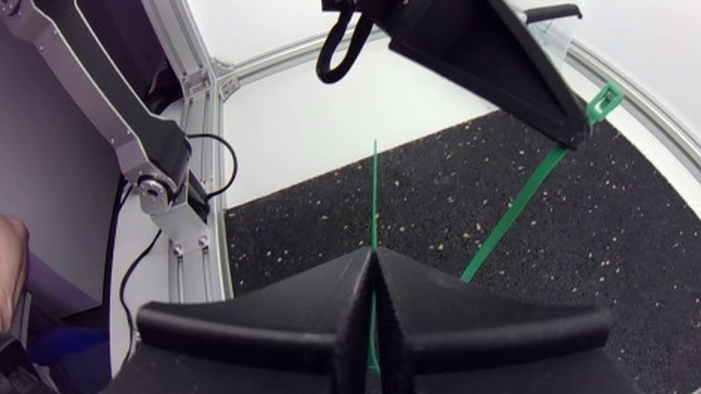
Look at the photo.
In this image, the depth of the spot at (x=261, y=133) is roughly 63.3 centimetres.
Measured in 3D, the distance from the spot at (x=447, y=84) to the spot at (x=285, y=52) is 30.3 centimetres.
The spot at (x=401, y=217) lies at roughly 45.6 centimetres from the camera.
